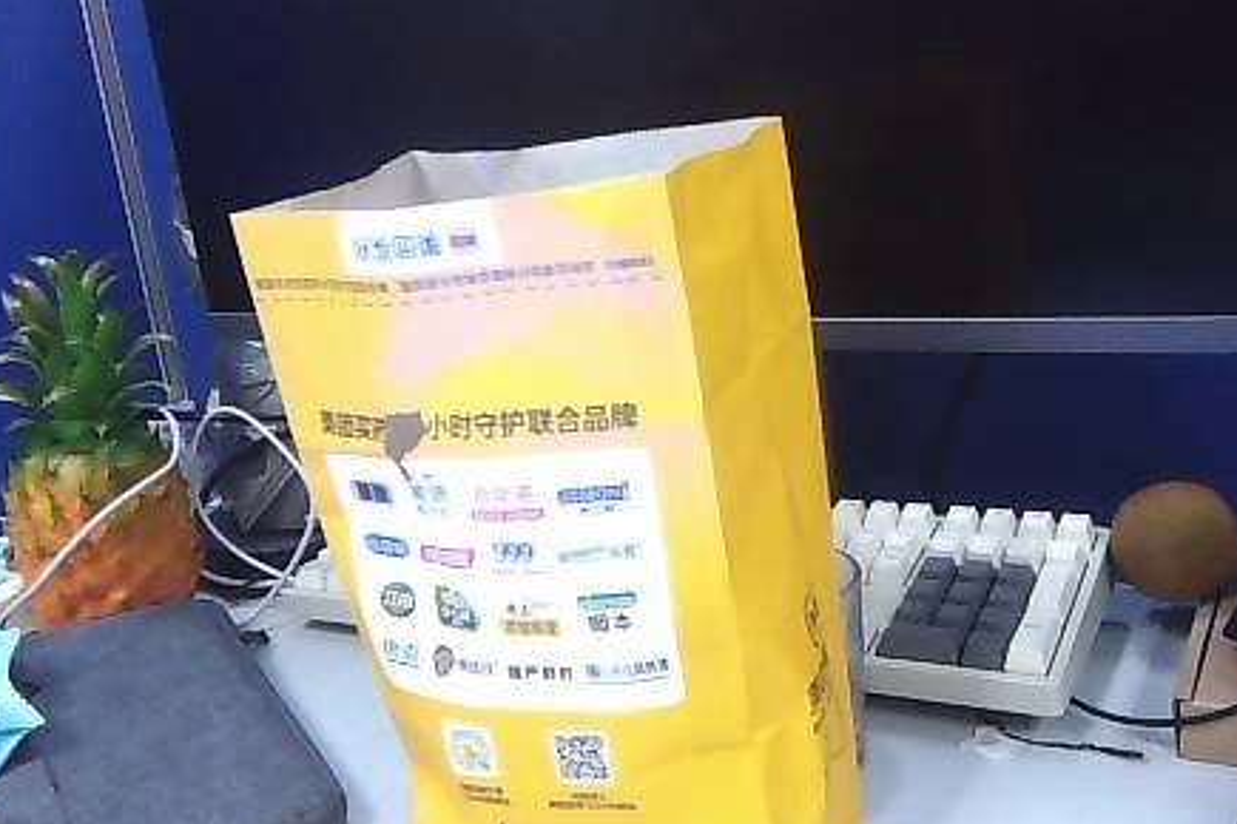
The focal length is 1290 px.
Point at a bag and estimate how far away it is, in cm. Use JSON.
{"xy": [541, 350], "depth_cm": 37.5}
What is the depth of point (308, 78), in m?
0.677
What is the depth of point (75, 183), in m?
0.935
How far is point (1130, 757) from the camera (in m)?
0.553
